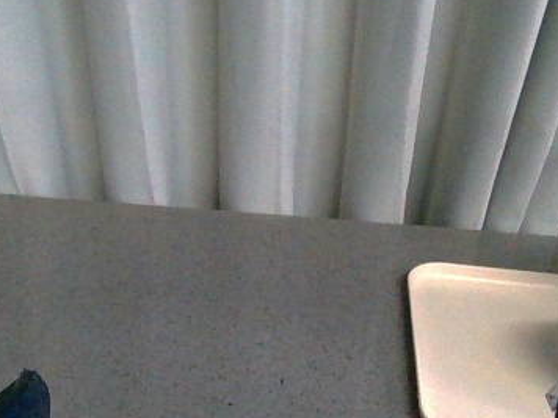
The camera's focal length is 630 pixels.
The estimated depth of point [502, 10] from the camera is 0.556m.
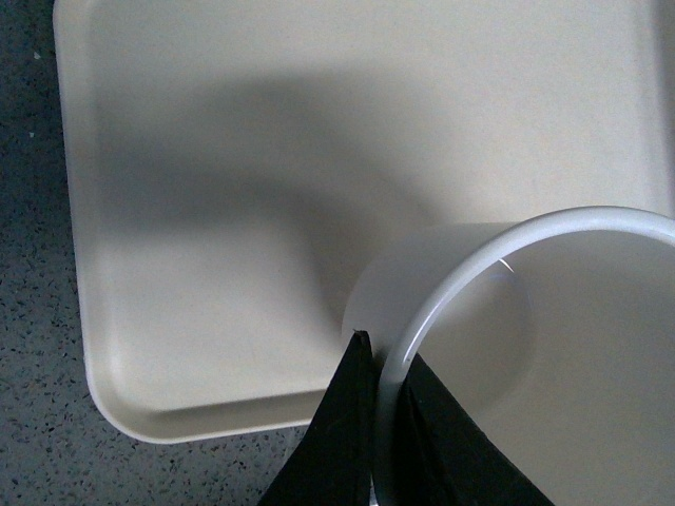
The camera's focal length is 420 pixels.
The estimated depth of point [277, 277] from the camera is 0.184m.
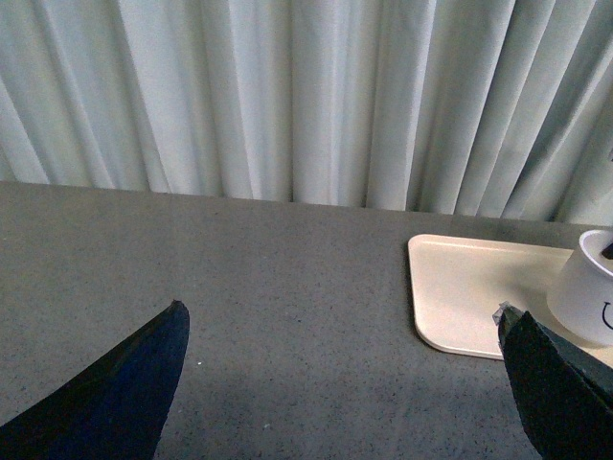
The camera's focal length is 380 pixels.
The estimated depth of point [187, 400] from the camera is 0.344m.
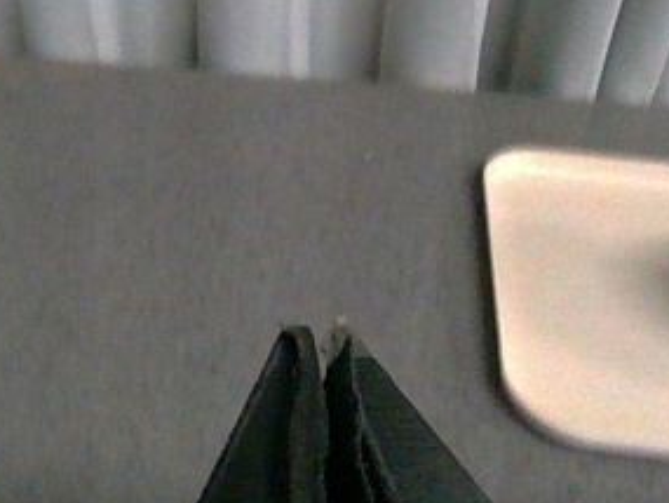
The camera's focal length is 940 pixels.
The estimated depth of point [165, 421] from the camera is 0.400m.
